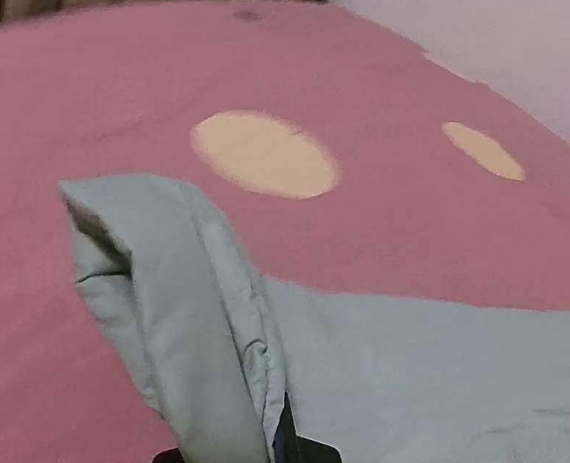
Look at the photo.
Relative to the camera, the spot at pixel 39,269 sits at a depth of seventeen centimetres.
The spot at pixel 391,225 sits twenty-eight centimetres from the camera.
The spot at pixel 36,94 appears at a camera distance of twenty-eight centimetres.
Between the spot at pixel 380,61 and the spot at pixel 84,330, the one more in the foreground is the spot at pixel 84,330.
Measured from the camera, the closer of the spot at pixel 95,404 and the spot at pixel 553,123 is the spot at pixel 95,404.
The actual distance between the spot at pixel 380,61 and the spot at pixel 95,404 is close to fifty-six centimetres.
